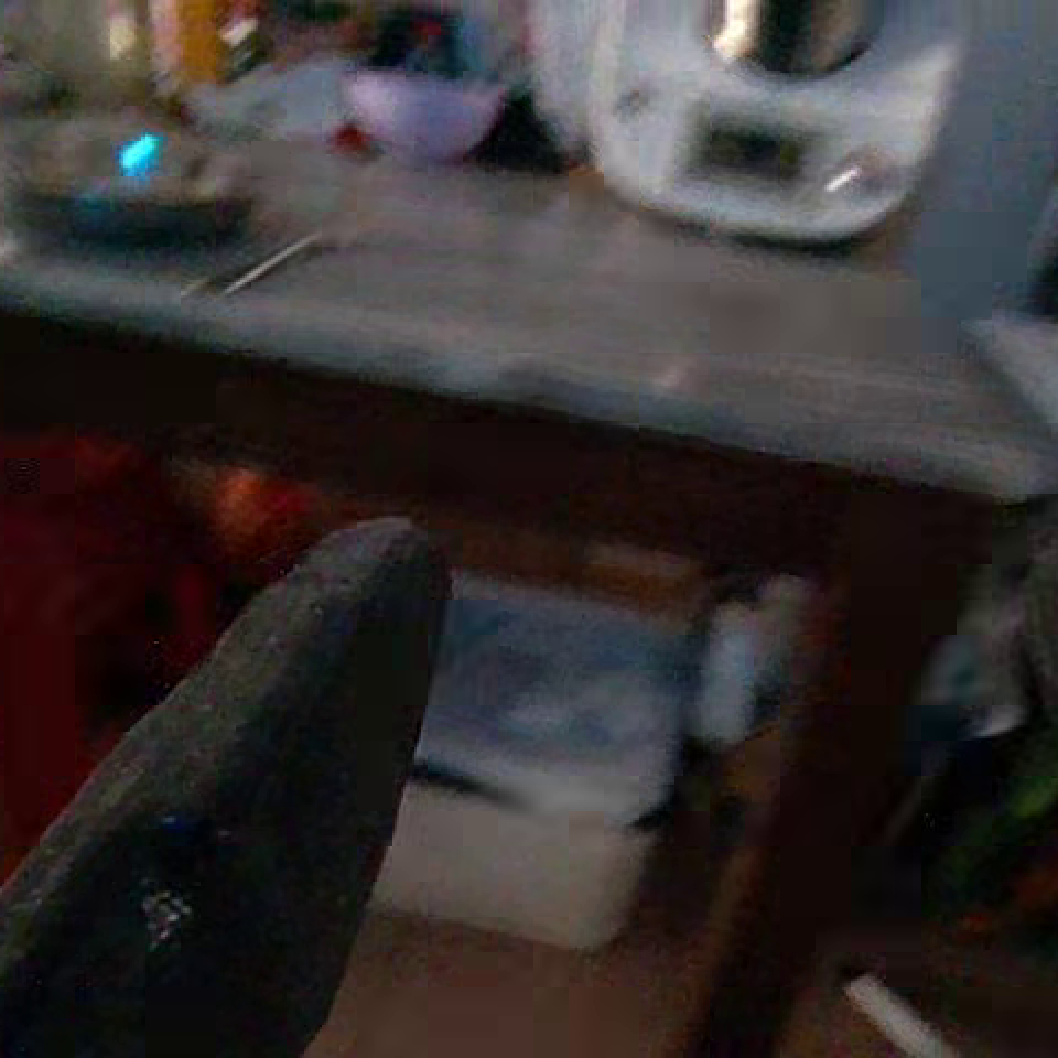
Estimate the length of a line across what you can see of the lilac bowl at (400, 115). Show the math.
Real span ≈ 13.0 cm
Endpoints: (350, 109), (490, 127)
Apparent span = √((490 - 350)² + (127 - 109)²) = 141 px
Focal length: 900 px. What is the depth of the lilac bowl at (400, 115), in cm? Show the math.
Depth = focal length · real span / apparent span = 900 · 13.0 / 141 = 83.0 cm
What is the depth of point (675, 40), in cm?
77.2
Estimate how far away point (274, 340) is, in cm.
40.7
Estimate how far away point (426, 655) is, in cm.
9.5
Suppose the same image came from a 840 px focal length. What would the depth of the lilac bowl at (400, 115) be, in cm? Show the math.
Depth = focal length · real span / apparent span = 840 · 13.0 / 141 = 77.4 cm
